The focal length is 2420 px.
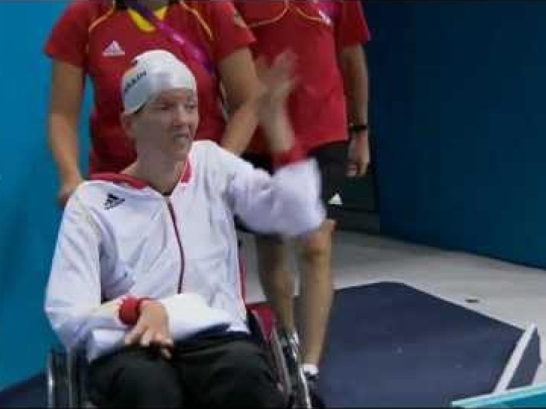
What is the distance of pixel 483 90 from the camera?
10649 mm

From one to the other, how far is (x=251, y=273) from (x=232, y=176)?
5134mm

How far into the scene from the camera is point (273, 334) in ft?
16.3

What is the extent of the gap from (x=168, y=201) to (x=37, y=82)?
1.74m

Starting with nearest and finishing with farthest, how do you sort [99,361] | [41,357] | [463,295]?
[99,361], [41,357], [463,295]

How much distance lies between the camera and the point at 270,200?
16.7 ft

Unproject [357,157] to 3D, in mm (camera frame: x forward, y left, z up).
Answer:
(7117, -248, 138)

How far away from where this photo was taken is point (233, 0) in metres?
6.71

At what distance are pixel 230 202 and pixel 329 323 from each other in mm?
2785

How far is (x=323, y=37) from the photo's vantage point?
675 centimetres

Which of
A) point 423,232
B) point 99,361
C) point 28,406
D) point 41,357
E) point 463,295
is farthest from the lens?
point 423,232

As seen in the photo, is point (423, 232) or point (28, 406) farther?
point (423, 232)

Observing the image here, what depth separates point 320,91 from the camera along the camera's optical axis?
6699mm

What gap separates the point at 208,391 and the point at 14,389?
5.56 feet

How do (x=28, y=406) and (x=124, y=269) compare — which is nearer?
(x=124, y=269)

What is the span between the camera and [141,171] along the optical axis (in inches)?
202

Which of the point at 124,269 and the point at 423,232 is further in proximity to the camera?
the point at 423,232

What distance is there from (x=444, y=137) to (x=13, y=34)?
483 centimetres

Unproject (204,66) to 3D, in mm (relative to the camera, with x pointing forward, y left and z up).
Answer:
(5965, 168, 341)

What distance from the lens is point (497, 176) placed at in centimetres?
1070

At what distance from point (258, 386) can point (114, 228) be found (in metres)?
0.56

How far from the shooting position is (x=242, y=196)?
5.20 meters

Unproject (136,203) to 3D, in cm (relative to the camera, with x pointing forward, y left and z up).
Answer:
(505, 28, 0)
